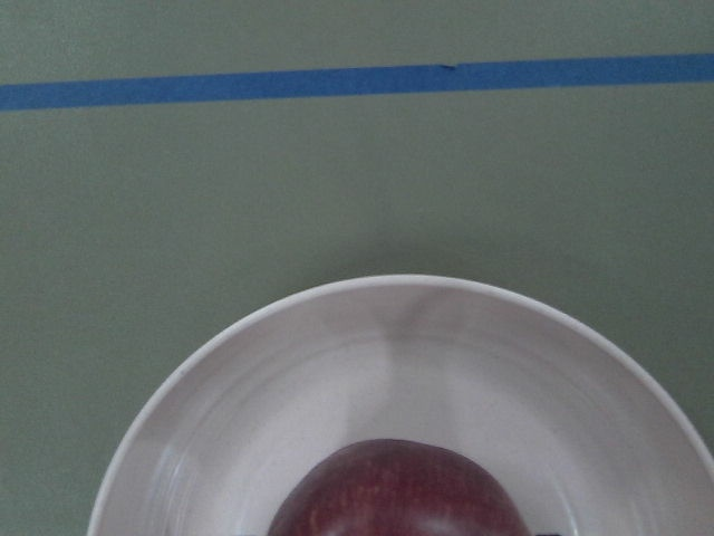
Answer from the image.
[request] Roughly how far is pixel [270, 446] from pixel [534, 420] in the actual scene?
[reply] 8.9 centimetres
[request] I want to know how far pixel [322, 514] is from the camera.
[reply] 13.1 centimetres
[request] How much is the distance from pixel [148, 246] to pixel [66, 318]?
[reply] 4.2 centimetres
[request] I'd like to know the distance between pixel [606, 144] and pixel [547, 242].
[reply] 4.0 centimetres
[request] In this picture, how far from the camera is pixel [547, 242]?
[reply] 18.1 centimetres
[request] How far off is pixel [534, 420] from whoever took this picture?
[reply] 17.0 centimetres
